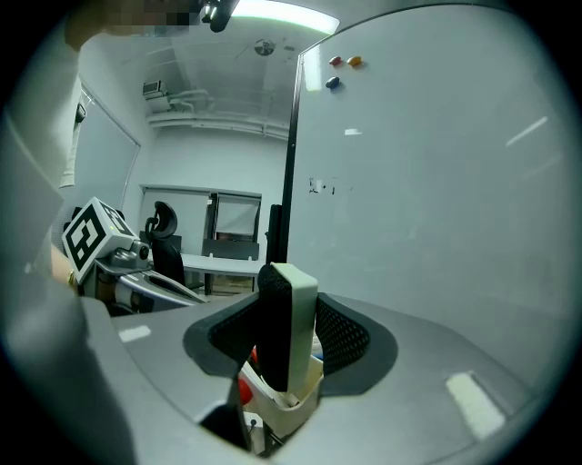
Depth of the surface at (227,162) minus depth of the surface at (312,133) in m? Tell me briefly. 1.78 m farther.
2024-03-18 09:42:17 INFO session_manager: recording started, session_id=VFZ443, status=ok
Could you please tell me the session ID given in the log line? The session ID is VFZ443.
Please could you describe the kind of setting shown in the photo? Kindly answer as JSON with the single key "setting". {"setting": "indoor office or lab room"}
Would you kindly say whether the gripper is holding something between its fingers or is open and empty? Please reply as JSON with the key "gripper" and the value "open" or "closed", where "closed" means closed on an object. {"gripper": "closed"}
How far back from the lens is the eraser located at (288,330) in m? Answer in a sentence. The camera is 0.08 m from the eraser located at (288,330).
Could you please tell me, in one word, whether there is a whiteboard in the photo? Yes
